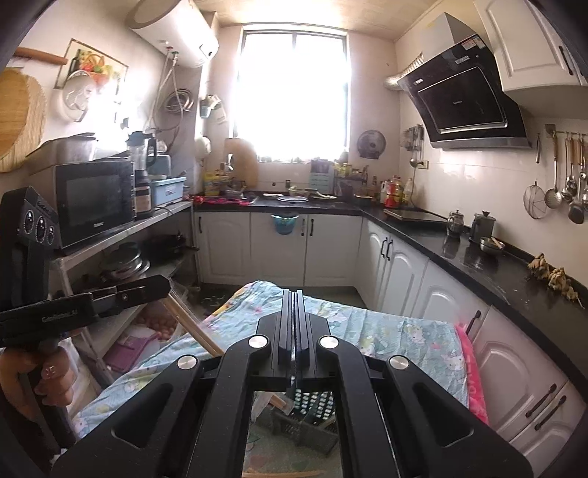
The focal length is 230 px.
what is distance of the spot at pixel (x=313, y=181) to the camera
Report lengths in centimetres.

204.0 centimetres.

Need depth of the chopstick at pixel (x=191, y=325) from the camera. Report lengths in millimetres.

166 millimetres.

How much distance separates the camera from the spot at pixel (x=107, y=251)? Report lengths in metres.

0.990 metres.

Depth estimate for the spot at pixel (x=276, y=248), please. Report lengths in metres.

1.645 metres.

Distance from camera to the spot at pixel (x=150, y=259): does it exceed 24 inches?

Yes.

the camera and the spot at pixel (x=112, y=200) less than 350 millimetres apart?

No.

